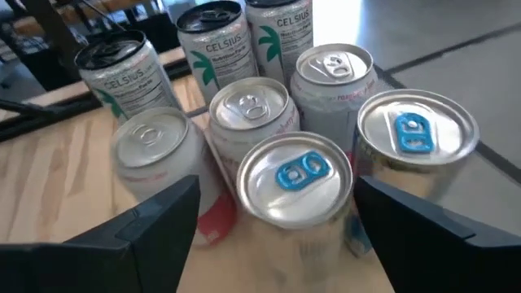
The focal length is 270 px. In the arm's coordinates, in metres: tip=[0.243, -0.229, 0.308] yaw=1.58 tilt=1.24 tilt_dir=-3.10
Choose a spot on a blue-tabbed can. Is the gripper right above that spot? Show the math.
Blue-tabbed can: at (297, 183)
Spot straight below the gripper: (284, 207)
Offset right in the image ≈ 0.006 m
Offset up in the image ≈ 0.010 m
Image right, in the arm's axes = (cos(yaw), sin(yaw)) = (cos(1.58), sin(1.58)) = (-0.009, 1.000)
Image up, in the arm's axes = (-sin(yaw), cos(yaw)) = (-1.000, -0.009)
Move = offset right × image right + offset up × image up = 0.006 × (-0.009, 1.000) + 0.010 × (-1.000, -0.009) = (-0.010, 0.006) m
New position = tip + move = (0.243, -0.229) + (-0.010, 0.006) = (0.233, -0.223) m
Distance to move = √((-0.010)² + 0.006²) = 0.012 m
Lined up (within 0.02 m)? 0.012 < 0.02, so yes
